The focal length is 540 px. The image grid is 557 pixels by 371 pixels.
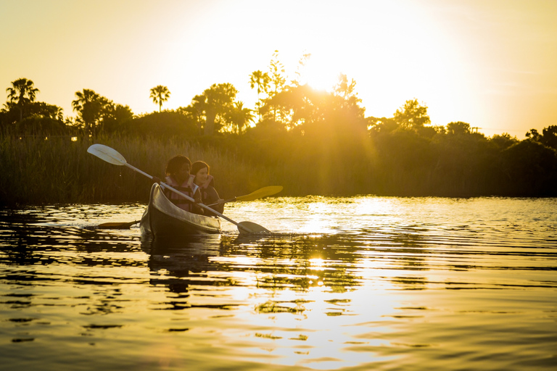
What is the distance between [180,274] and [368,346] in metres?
2.82

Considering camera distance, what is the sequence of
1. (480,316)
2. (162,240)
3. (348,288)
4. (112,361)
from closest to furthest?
(112,361) → (480,316) → (348,288) → (162,240)

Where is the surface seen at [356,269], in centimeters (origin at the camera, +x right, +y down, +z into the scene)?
(86, 92, 596)

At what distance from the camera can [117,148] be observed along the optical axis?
62.7ft

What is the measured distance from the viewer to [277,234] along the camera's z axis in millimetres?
10336

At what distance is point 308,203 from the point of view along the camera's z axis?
19.7 meters

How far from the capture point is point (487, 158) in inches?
1571

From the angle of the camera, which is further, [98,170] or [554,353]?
[98,170]

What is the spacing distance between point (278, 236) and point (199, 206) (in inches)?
61.7

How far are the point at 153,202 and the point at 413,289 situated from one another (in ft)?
16.1

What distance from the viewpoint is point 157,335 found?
3.15 meters

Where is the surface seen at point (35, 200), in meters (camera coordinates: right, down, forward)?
(-7.28, 0.45, 16.25)

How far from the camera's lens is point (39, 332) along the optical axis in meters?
3.18

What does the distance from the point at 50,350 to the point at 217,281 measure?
2299 mm

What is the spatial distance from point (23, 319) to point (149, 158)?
1647 centimetres

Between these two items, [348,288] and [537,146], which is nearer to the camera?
[348,288]

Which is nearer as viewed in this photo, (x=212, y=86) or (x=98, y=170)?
(x=98, y=170)

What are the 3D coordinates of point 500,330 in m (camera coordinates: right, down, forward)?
(1.37, 0.90, 3.34)

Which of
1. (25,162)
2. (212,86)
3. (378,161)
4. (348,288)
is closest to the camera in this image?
(348,288)

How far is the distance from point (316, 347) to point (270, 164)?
30.5 m

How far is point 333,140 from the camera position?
1553 inches

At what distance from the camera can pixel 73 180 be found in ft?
56.9

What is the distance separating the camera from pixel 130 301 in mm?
4039
